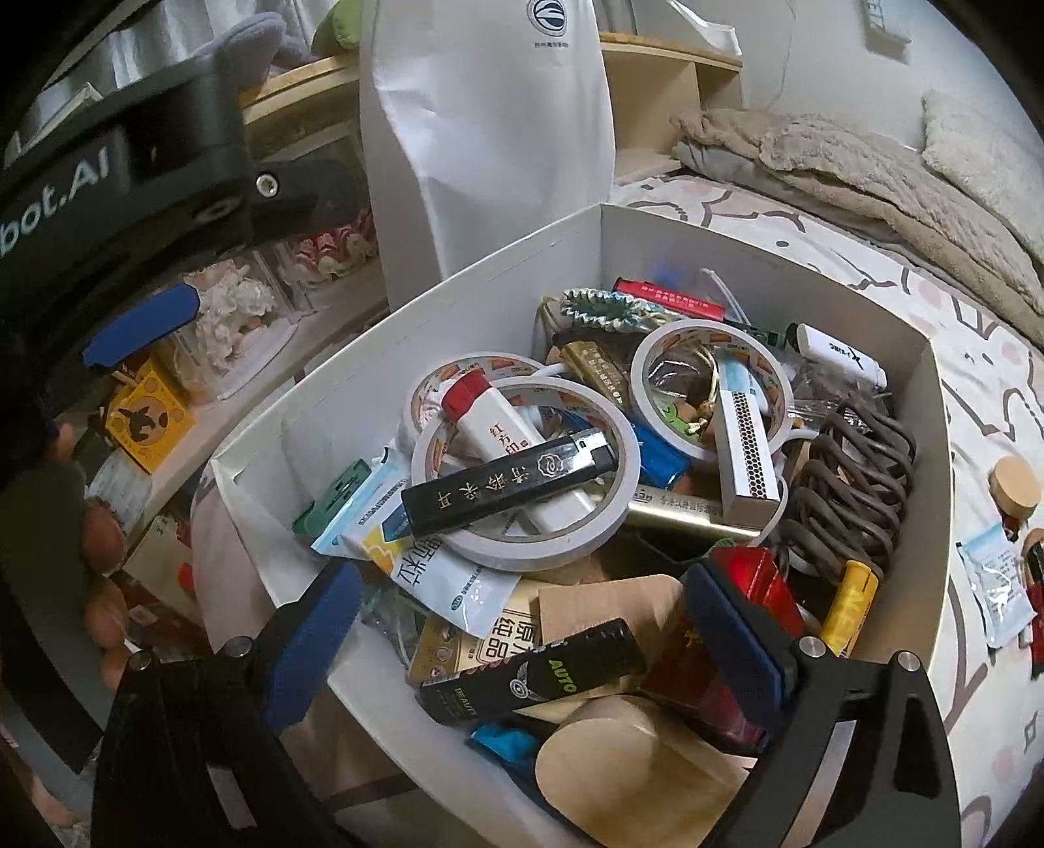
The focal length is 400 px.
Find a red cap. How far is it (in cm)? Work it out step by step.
Position in the image: (458, 398)
Opposite edges: (445, 413), (484, 373)
Size in the image = √((484 − 445)² + (413 − 373)²) = 56 px
Actual size ≈ 2.4 cm
Distance = focal length × actual size ÷ size in the image = 400 × 2.4 ÷ 56 = 17.1 cm
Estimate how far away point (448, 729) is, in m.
0.117
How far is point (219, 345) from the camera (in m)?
0.338
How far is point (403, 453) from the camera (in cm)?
19.8
